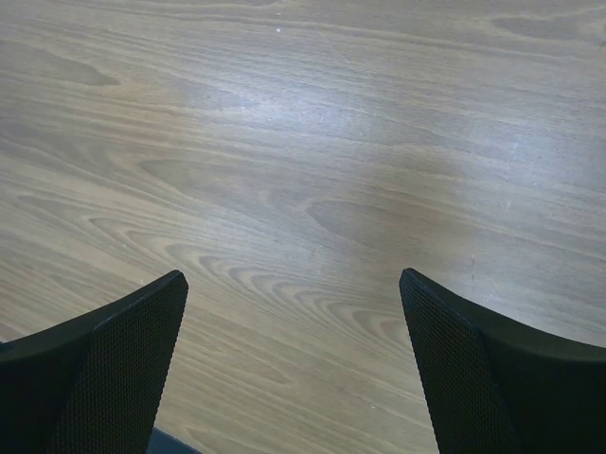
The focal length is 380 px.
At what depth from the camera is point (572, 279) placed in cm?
22.9

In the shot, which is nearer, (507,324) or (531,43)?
(507,324)

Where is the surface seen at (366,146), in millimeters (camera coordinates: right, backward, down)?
(43, -257, -58)

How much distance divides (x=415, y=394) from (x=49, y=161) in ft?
1.26

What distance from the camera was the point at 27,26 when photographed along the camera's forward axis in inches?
13.37

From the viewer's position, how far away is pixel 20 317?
40.7 centimetres

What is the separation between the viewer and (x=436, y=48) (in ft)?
0.77

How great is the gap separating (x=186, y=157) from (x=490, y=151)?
22.6cm

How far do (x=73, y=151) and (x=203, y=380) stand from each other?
0.24 m

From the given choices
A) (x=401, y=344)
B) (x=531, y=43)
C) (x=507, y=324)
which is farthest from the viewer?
(x=401, y=344)

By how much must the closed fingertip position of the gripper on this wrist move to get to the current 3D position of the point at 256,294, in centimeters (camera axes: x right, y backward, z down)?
(-3.4, -15.5, 3.3)

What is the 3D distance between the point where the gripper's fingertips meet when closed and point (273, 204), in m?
0.14

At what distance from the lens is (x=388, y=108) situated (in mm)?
249

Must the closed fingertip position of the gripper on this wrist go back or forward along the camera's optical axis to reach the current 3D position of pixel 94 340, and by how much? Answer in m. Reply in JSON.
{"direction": "back", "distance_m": 0.063}

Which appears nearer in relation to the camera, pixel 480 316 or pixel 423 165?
pixel 480 316

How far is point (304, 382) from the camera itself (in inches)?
11.89

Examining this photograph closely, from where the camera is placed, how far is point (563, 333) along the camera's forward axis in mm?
235

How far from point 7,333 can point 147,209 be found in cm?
25.8

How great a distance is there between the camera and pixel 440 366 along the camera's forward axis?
10.7cm

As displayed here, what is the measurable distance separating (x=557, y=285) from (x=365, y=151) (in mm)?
149

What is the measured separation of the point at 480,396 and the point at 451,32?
22.4cm

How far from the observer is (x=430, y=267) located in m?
0.26

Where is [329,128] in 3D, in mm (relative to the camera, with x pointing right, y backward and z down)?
(18, -264, -72)

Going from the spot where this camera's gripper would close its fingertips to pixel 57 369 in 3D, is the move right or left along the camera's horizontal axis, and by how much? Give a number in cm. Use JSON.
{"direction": "left", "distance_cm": 4.4}

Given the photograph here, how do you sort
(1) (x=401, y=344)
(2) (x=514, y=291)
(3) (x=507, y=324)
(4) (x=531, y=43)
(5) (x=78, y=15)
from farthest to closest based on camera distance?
(5) (x=78, y=15) → (1) (x=401, y=344) → (2) (x=514, y=291) → (4) (x=531, y=43) → (3) (x=507, y=324)

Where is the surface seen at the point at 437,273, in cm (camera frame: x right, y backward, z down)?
(9.1, -25.5, 3.0)

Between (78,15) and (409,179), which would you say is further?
(78,15)
